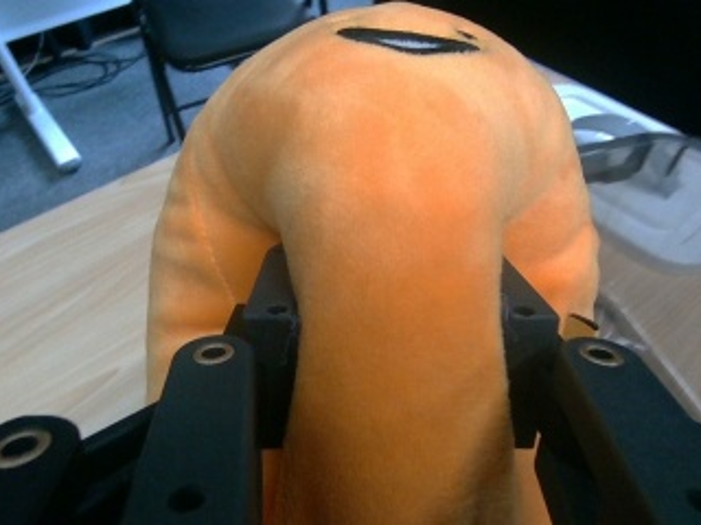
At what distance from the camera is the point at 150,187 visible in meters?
0.451

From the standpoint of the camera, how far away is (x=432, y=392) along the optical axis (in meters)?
0.072

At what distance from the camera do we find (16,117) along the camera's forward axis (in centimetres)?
164.3

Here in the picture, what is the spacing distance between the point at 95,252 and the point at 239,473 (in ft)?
1.340

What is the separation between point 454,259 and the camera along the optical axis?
75 millimetres

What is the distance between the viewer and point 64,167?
1444 mm

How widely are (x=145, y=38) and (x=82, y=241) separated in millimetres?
870

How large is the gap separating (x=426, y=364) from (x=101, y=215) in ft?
1.420

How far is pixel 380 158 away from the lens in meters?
0.077

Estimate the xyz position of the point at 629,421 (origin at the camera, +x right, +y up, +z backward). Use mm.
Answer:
(34, -20, -59)

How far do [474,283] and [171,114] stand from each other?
1284mm

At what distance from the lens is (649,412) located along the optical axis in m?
0.061

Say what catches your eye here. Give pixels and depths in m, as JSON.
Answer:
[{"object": "plush toy", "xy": [397, 219], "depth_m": 0.075}]

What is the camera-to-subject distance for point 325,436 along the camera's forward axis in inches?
2.87

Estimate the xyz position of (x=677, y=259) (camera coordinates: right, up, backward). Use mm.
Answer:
(267, 3, -394)

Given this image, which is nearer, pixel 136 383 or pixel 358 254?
pixel 358 254

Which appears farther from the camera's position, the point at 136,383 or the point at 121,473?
the point at 136,383

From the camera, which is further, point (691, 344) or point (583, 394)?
point (691, 344)
